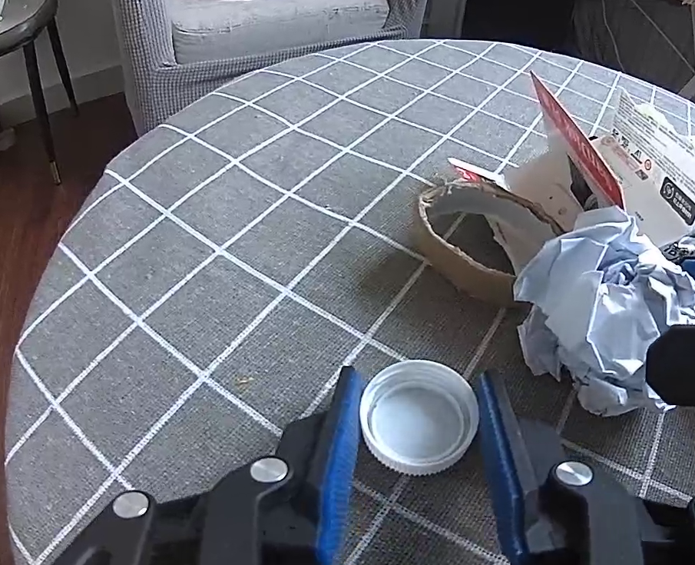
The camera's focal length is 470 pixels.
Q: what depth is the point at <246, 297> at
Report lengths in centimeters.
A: 15.5
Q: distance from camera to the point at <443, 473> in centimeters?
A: 11.6
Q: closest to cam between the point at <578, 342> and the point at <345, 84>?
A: point at <578, 342>
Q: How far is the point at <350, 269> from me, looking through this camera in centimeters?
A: 16.4
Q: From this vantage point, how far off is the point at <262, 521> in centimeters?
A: 7.0
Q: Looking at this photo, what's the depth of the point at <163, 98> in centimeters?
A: 83.8
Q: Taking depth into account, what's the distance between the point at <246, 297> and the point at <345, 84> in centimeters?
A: 16.1
